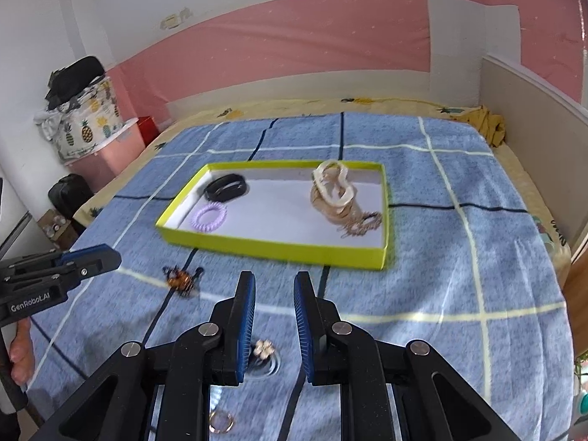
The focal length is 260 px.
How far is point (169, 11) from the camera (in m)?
1.129
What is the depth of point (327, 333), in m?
0.077
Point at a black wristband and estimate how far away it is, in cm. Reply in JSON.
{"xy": [229, 187], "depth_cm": 36.8}
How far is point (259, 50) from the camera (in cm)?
122.6
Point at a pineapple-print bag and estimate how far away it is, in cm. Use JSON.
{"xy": [88, 120], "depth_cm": 107.5}
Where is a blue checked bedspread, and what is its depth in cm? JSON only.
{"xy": [469, 281], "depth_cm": 19.7}
